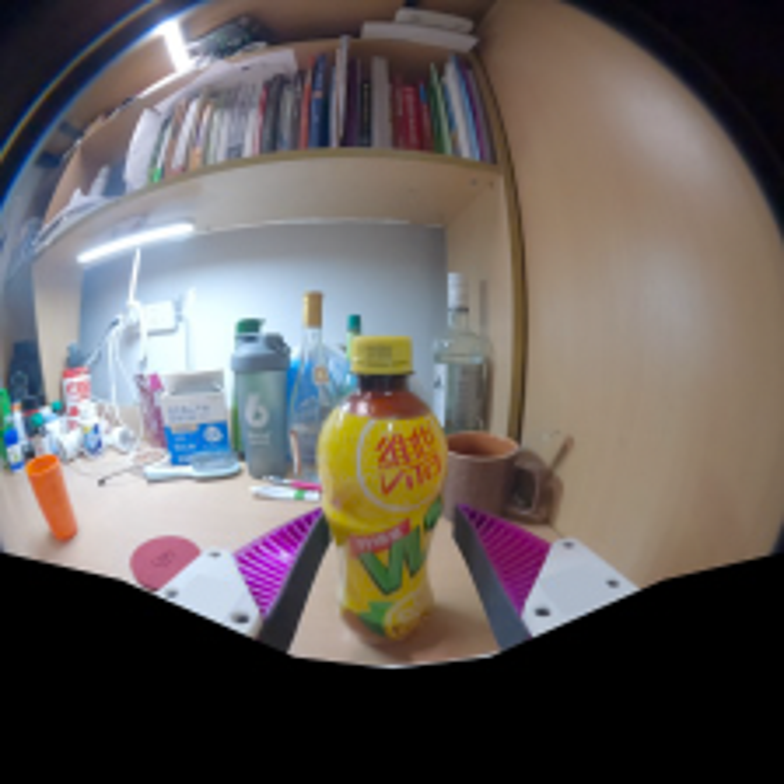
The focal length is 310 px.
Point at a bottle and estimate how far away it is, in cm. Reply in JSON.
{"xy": [383, 519], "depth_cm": 12.9}
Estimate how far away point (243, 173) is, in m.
0.298
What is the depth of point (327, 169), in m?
0.336
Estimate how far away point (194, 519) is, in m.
0.298
